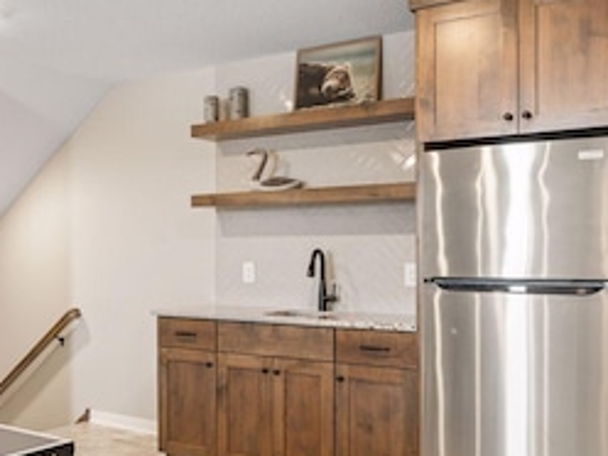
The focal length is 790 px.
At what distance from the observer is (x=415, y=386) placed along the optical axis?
3679mm

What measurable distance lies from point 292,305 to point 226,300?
1.58ft

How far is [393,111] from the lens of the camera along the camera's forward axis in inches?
163

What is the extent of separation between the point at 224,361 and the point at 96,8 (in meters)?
1.93

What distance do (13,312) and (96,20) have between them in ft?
8.22

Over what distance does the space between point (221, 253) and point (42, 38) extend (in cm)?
171

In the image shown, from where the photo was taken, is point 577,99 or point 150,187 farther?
point 150,187

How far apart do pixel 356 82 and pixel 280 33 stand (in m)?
0.49

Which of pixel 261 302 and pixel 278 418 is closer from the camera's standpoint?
pixel 278 418

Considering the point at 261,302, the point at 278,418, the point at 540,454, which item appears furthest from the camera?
the point at 261,302

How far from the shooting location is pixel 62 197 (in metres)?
5.66

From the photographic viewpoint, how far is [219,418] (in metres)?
4.24

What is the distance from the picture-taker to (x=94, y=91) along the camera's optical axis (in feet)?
17.8

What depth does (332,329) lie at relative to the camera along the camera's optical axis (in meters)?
3.93

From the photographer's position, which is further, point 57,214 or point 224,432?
point 57,214

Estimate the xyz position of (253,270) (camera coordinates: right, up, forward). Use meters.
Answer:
(-0.33, -0.27, 4.89)

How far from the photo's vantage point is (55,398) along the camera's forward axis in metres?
5.59

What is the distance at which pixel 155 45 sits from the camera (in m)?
4.47

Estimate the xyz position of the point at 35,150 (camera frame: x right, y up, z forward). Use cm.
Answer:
(-192, 55, 544)

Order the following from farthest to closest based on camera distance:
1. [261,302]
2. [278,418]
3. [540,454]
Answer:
[261,302]
[278,418]
[540,454]

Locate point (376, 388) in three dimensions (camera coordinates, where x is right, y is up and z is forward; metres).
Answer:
(0.32, -0.76, 3.80)

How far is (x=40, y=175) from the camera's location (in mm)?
5656

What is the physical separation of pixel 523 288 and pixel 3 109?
3340 mm
